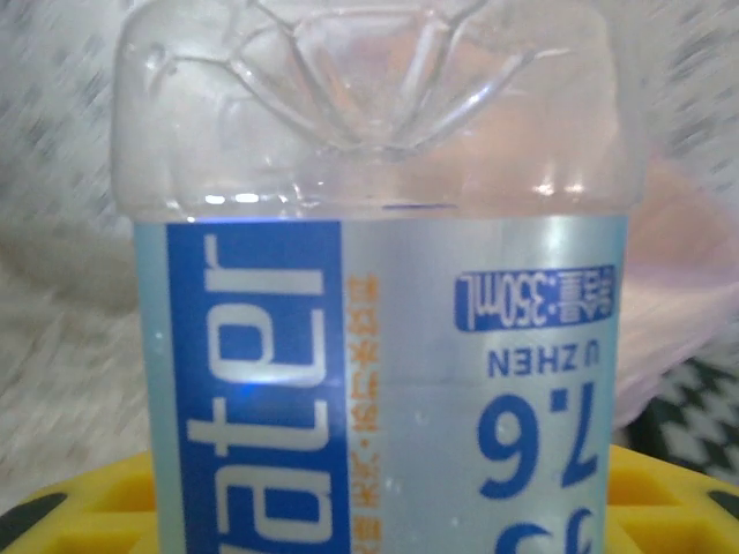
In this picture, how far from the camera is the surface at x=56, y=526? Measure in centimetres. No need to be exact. Around 6 centimetres
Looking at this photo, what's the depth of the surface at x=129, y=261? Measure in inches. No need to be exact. Around 20 inches
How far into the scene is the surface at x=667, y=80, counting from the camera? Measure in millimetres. Around 429 millimetres
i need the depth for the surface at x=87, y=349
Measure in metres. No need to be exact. Around 0.41 metres
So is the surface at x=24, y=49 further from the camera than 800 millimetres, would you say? No
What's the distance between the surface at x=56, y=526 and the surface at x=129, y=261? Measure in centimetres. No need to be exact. Around 51 centimetres
